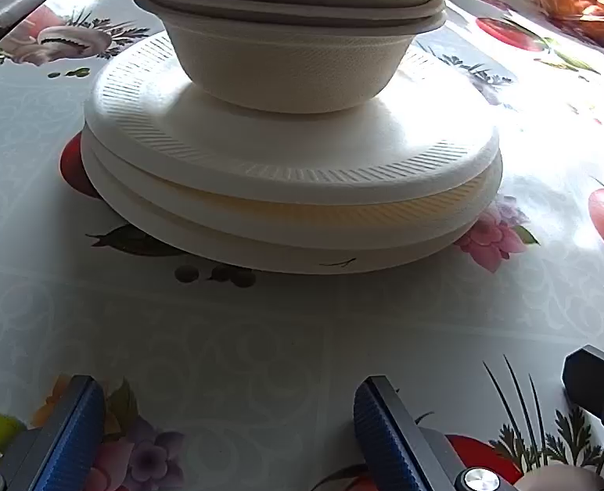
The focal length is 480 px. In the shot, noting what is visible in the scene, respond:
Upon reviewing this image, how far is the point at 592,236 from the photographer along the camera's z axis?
0.637 feet

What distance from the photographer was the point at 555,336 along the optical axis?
0.499 ft

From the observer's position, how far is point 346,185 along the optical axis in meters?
0.14

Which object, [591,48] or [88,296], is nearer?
[88,296]

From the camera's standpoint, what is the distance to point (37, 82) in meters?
0.23

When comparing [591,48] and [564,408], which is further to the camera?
[591,48]

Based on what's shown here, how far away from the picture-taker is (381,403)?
107 millimetres

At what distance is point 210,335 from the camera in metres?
0.14

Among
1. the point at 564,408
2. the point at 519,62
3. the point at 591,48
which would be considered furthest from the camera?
the point at 591,48

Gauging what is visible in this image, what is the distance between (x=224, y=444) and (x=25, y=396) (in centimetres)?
5.8

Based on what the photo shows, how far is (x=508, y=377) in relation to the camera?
139 millimetres

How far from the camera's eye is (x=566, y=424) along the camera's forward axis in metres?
0.13

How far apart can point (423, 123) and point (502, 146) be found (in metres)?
0.06

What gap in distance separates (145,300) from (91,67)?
0.574ft

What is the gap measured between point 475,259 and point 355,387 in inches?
2.87

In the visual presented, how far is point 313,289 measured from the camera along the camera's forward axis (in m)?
0.15

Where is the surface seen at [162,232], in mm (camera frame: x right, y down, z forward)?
(-43, -4, 145)

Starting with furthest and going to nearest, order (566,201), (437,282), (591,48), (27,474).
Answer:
(591,48), (566,201), (437,282), (27,474)

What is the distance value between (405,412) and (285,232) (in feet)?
0.20

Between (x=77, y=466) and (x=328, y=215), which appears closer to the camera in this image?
(x=77, y=466)

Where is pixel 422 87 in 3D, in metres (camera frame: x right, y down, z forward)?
(0.061, -0.077, 0.223)

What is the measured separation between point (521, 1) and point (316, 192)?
556 mm

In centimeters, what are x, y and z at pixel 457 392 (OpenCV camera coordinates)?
(4.7, 4.3, 13.4)
